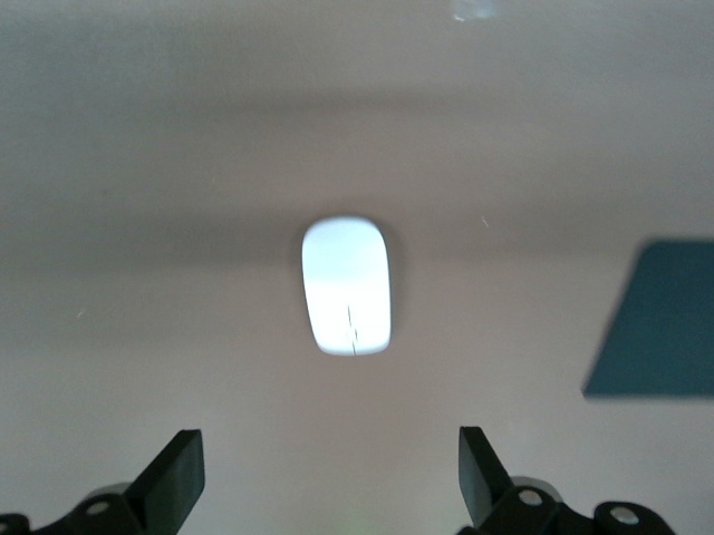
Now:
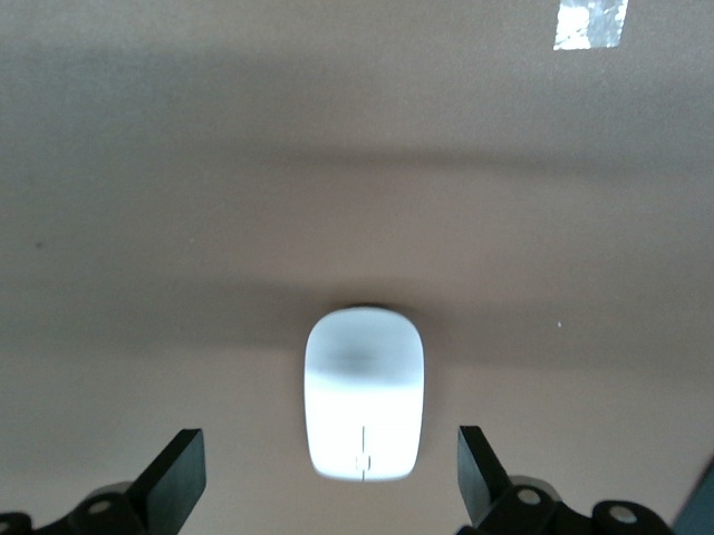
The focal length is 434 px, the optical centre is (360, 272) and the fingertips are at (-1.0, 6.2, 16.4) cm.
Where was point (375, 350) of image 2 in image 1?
[351, 247]
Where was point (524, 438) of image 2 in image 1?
[471, 313]
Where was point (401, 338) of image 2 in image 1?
[369, 239]
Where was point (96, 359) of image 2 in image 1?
[150, 278]
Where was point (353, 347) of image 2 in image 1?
[335, 246]
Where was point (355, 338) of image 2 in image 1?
[336, 239]
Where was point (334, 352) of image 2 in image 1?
[321, 251]
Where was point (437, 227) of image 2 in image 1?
[387, 155]
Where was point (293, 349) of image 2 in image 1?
[293, 254]
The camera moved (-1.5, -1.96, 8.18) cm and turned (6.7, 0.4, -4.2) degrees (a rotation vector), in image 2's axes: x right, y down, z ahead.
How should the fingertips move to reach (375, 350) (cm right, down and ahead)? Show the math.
In image 1: (351, 247)
Lens distortion: small
Without the rotation = (351, 247) rotated by (-6.7, -0.4, 4.2) degrees = (348, 297)
Shift in y = 297 - 350 = -53 px
Pixels from centre = 297 - 272 = 25 px
Depth = (focal length · move down - pixels from centre · move ahead) / shift = (434 · (-1.96) - 25 · 8.18) / (-53) = (-850.64 - 204.5) / (-53) = -1055.14 / (-53) = 19.9 cm
Right of the camera = (x - centre x) · depth / focal length = (375 - 360) · 19.9 / 434 = 0.7 cm
Down from the camera = (y - centre y) · depth / focal length = (350 - 272) · 19.9 / 434 = 3.6 cm
From the fingertips = (right, down, depth) - fingertips = (0.7, 3.6, 19.9) - (-1.0, 6.2, 16.4) = (1.7, -2.6, 3.5) cm
Between the fingers? no
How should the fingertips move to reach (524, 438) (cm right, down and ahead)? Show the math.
In image 1: (471, 313)
Lens distortion: small
Without the rotation = (471, 313) rotated by (-6.7, -0.4, 4.2) degrees = (465, 373)
Shift in y = 373 - 438 = -65 px
Pixels from centre = 373 - 272 = 101 px
Depth = (focal length · move down - pixels from centre · move ahead) / shift = (434 · (-1.96) - 101 · 8.18) / (-65) = (-850.64 - 826.18) / (-65) = -1676.82 / (-65) = 25.8 cm
Right of the camera ≈ 9.9 cm
Down from the camera ≈ 10.0 cm
From the fingertips = (right, down, depth) - fingertips = (9.9, 10.0, 25.8) - (-1.0, 6.2, 16.4) = (10.9, 3.8, 9.4) cm
Between the fingers? no
